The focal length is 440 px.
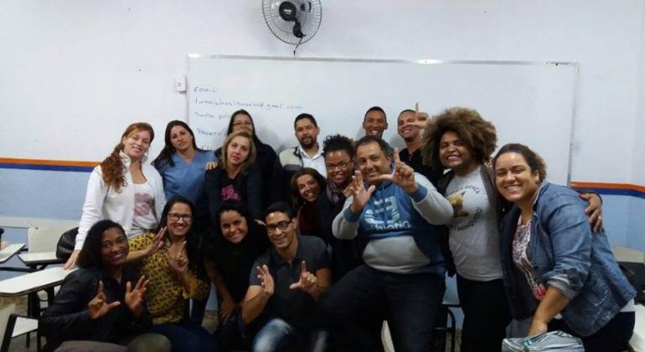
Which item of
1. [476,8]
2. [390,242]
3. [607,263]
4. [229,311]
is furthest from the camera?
[476,8]

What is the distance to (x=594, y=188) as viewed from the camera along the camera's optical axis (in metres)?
3.35

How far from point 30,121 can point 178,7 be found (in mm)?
1607

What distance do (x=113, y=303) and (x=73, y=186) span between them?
2.08 meters

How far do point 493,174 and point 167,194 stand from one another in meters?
2.11

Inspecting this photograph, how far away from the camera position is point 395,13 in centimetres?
339

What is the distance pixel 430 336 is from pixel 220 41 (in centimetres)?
271

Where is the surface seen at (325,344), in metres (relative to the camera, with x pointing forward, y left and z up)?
(2.00, -0.01, -0.76)

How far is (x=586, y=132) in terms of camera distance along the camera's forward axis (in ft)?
10.9

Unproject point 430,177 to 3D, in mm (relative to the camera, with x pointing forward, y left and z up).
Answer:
(2490, -609, -7)

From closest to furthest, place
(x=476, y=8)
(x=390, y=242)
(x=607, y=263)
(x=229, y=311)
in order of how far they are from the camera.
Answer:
(x=607, y=263)
(x=390, y=242)
(x=229, y=311)
(x=476, y=8)

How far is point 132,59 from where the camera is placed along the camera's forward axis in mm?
3596

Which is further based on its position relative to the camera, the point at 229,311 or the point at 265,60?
the point at 265,60

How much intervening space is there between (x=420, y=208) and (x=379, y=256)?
0.31 meters

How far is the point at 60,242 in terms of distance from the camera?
2.62 m

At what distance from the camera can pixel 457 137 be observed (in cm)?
195

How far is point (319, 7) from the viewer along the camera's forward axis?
3410 millimetres

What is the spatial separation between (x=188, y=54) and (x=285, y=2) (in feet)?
2.95

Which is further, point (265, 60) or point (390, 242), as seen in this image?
point (265, 60)

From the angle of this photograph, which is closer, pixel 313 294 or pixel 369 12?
pixel 313 294

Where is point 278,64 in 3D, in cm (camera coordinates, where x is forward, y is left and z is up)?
(347, 35, 88)

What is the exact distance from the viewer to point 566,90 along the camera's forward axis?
3287 mm

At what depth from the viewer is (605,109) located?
330 cm
